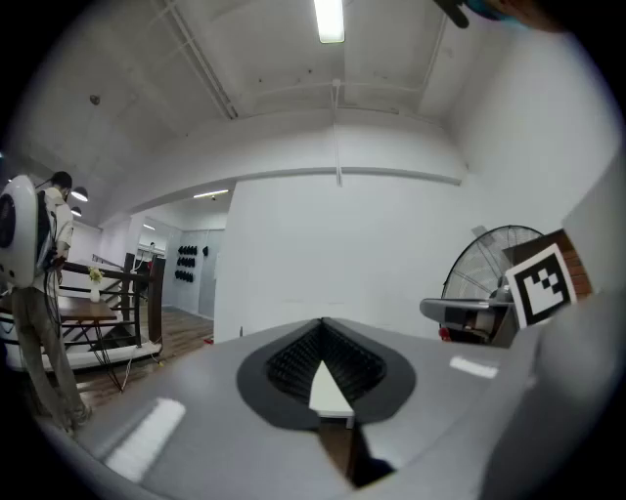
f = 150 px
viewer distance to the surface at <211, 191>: 1.5 m.
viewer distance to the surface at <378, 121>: 1.3 m.
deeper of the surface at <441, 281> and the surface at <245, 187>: The surface at <245, 187>.
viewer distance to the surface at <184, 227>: 3.6 m.
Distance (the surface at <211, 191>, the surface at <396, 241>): 2.1 m.
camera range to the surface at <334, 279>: 1.0 m.
